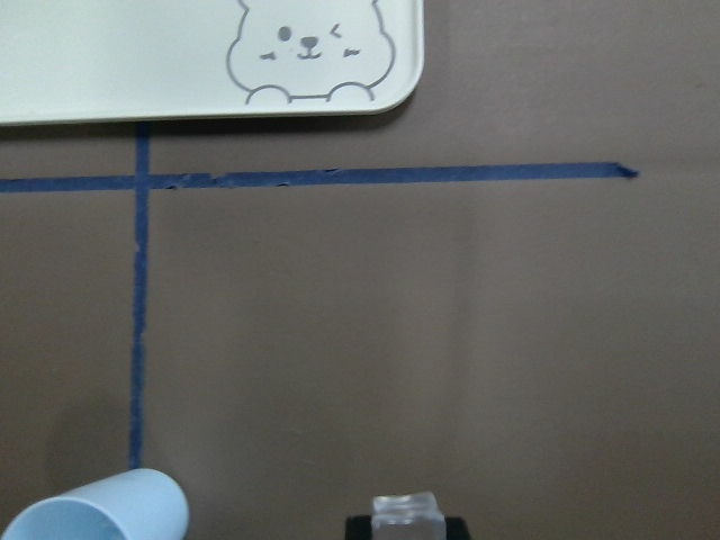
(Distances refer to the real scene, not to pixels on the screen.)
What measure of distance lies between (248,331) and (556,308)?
19.0cm

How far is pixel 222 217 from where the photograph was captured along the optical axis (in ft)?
1.106

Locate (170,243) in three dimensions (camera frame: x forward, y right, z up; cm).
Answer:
(33.9, -12.4, 1.6)

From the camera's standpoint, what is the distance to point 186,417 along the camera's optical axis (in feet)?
1.079

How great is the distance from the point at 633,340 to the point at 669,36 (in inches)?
7.36

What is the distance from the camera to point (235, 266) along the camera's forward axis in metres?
0.333

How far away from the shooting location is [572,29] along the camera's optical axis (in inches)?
12.74

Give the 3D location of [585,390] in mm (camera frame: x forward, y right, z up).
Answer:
(306, 132, -72)

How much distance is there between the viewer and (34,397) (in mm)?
341

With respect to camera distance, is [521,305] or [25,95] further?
[25,95]

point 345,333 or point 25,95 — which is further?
point 25,95

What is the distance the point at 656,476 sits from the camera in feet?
0.978

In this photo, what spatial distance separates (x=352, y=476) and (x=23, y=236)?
270 millimetres

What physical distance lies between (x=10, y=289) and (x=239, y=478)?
7.84 inches

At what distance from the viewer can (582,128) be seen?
31.8cm

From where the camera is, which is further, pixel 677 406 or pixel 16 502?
pixel 16 502

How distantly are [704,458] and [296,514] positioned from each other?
24.0 centimetres

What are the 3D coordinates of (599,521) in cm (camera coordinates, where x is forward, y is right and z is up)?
(29.9, 13.7, -14.6)

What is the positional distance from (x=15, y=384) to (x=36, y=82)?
0.205 metres

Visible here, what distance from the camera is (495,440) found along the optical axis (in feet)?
1.012

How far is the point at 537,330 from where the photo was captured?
12.26 inches
